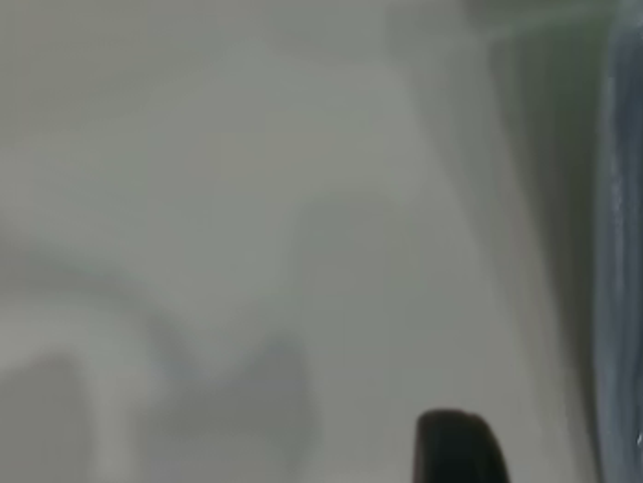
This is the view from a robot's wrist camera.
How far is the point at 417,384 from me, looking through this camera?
22.9 centimeters
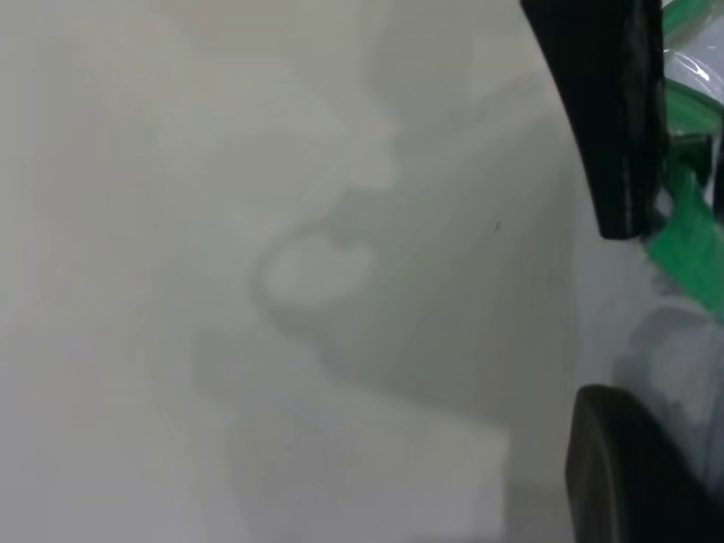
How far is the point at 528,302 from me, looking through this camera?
23.6 centimeters
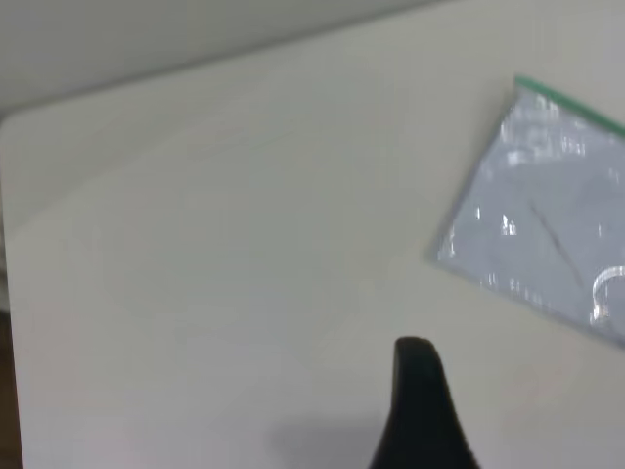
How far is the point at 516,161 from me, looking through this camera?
64.7 centimeters
